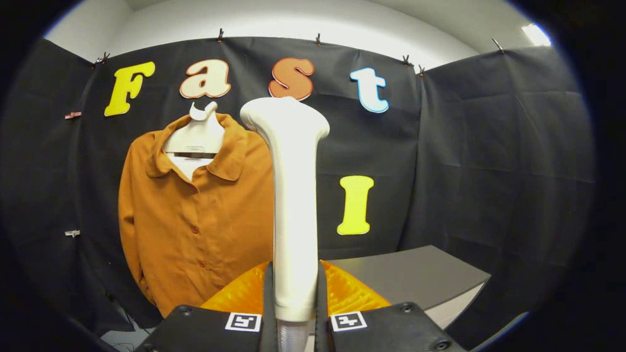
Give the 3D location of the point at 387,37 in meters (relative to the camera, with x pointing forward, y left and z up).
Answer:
(0.979, -0.509, 1.018)

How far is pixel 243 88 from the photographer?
0.791 meters

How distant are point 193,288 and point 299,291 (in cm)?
45.1

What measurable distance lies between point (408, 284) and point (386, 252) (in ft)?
2.149

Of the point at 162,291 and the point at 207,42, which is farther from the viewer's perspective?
the point at 207,42

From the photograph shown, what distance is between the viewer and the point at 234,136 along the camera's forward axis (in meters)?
0.402

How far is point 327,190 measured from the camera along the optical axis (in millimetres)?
906

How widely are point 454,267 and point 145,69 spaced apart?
1.556 m

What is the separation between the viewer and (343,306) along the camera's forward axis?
79 millimetres

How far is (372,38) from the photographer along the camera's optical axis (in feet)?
3.121

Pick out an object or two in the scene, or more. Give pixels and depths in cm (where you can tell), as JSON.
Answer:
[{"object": "white garment steamer", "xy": [293, 203], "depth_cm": 12.3}, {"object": "white hanger", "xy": [196, 134]}, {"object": "orange-brown buttoned shirt", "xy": [191, 223], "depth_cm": 37.5}, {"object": "grey table", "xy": [420, 276], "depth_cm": 43.6}, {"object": "black cloth wall", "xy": [489, 178]}]

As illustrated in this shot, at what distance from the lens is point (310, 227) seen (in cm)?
12.3

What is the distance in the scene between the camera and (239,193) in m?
0.405

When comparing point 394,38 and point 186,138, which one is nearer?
point 186,138

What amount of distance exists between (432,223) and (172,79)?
4.998 feet

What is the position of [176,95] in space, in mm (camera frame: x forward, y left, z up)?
(705, 600, 412)

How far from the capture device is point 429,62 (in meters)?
1.041

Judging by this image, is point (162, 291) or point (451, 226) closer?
point (162, 291)
